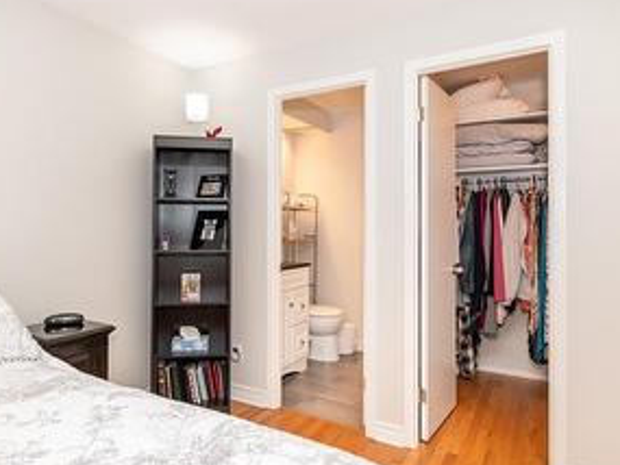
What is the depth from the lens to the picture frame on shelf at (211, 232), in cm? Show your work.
Opposite edges: (209, 210), (209, 249)
True span across the line of sight ≈ 26.2 cm
Apparent span = 249 − 210 = 39 px
Focal length ≈ 450 px
Depth = focal length × true span ÷ apparent span = 450 × 26.2 ÷ 39 = 302.3 cm
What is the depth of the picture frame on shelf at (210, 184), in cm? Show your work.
Opposite edges: (197, 186), (227, 186)
True span across the line of sight ≈ 20.0 cm
Apparent span = 227 − 197 = 30 px
Depth = focal length × true span ÷ apparent span = 450 × 20.0 ÷ 30 = 300.0 cm
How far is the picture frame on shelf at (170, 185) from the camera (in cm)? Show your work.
Opposite edges: (170, 167), (169, 198)
True span across the line of sight ≈ 20.4 cm
Apparent span = √((170 − 169)² + (198 − 167)²) = 31 px
Depth = focal length × true span ÷ apparent span = 450 × 20.4 ÷ 31 = 296.1 cm
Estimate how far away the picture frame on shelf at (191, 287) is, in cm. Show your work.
Opposite edges: (191, 271), (191, 303)
True span across the line of sight ≈ 21.1 cm
Apparent span = 303 − 271 = 32 px
Depth = focal length × true span ÷ apparent span = 450 × 21.1 ÷ 32 = 296.7 cm
